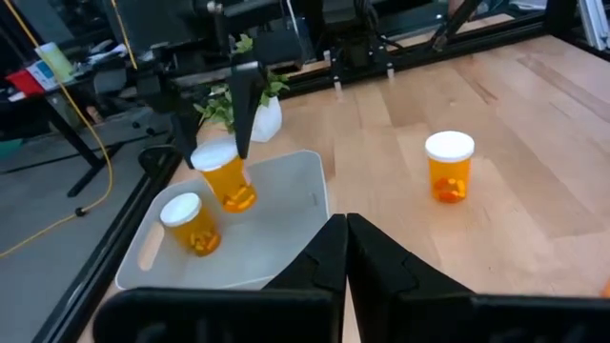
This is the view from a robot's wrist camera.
the orange pill bottle seen at 227,181 end-to-end length	0.076 metres.
the orange pill bottle seen at 227,181 depth value	0.293 metres.
true width of the orange pill bottle seen at 227,181	0.037 metres.
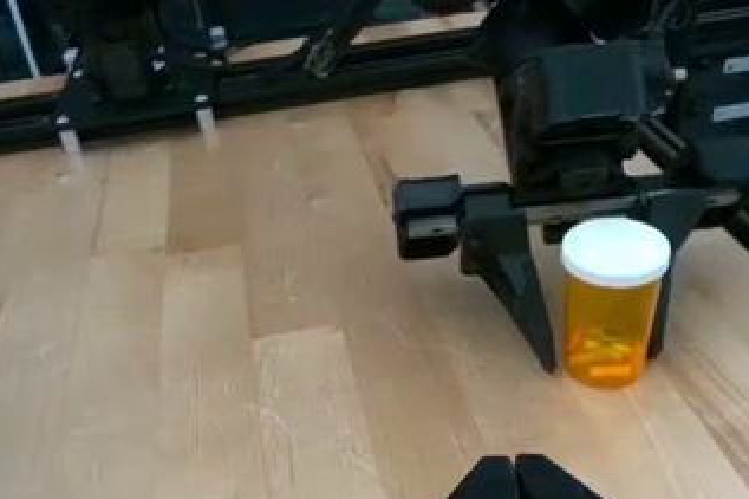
the bottle seen at 615,301 end-to-end length	0.075 metres.
the bottle seen at 615,301 depth value	0.324 metres.
true width of the bottle seen at 615,301	0.040 metres.
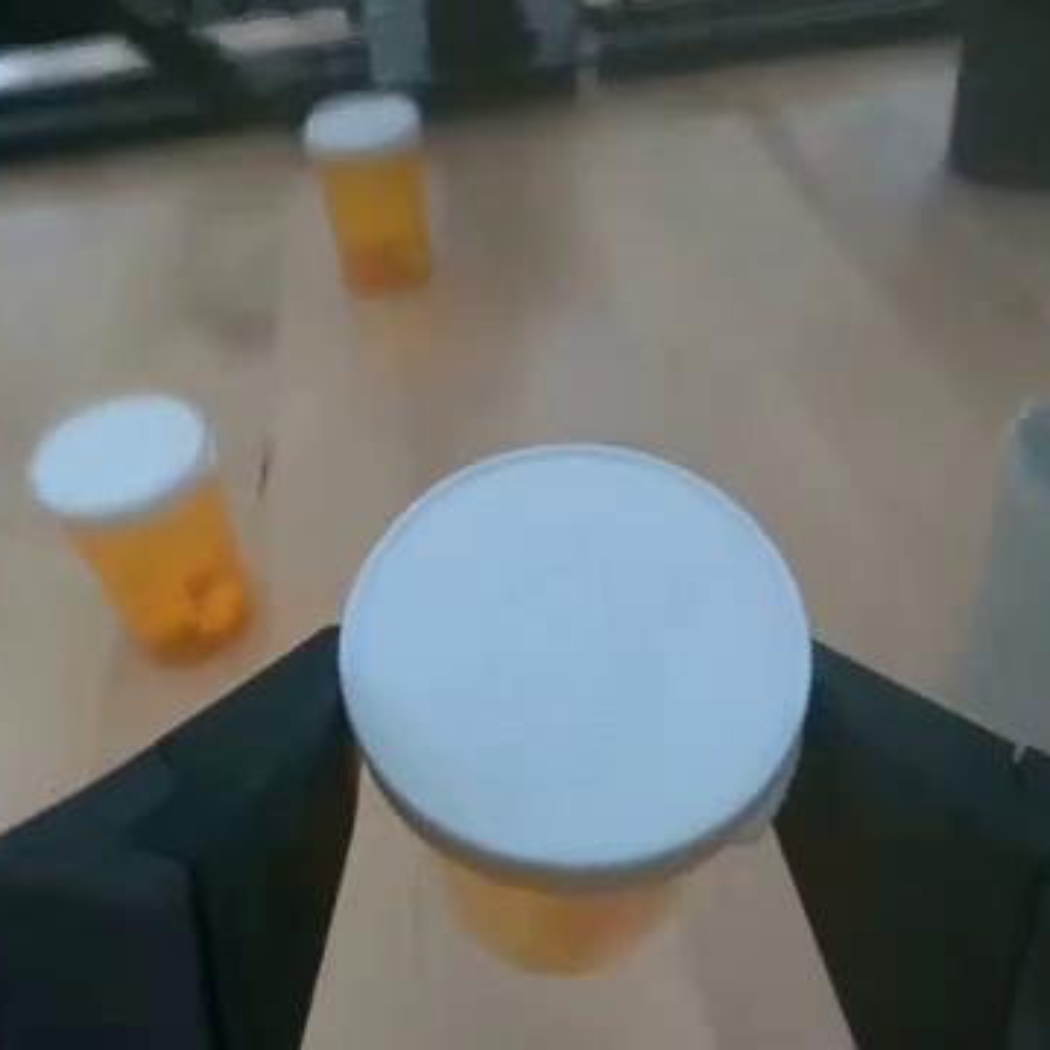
the white cap seen at 571,656 depth value	0.093 metres.
true width of the white cap seen at 571,656	0.046 metres.
